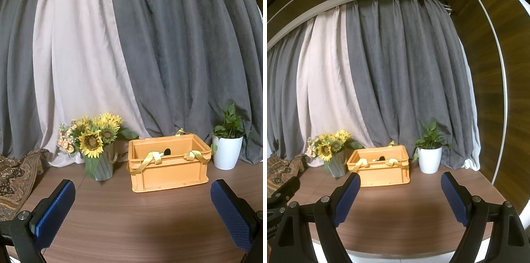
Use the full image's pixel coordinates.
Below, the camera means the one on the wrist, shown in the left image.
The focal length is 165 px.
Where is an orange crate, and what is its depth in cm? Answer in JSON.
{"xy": [168, 165], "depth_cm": 55.0}
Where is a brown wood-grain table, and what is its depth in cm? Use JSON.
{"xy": [144, 232], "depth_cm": 40.0}
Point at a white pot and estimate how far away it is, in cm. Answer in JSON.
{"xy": [226, 151], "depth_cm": 61.1}
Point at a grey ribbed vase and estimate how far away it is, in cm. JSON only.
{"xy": [101, 168], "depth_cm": 64.4}
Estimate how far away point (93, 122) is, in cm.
59.8
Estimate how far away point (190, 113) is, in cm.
71.0
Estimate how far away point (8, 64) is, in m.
0.580
